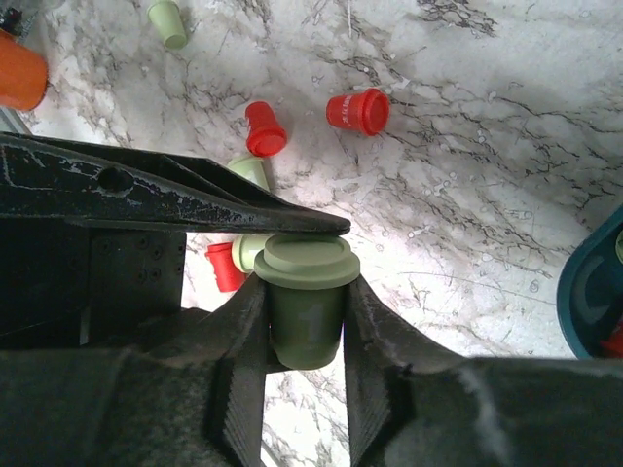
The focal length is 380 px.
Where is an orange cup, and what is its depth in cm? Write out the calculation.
Position in the image: (22, 67)
Endpoints: (23, 47), (23, 110)
Size in pixels = 110 - 47 = 63 px
True size ≈ 7.9 cm
Distance = focal length · true size / size in pixels = 380 · 7.9 / 63 = 47.7 cm
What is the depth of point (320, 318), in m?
0.127
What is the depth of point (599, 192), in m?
0.250
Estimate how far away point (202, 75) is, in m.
0.396
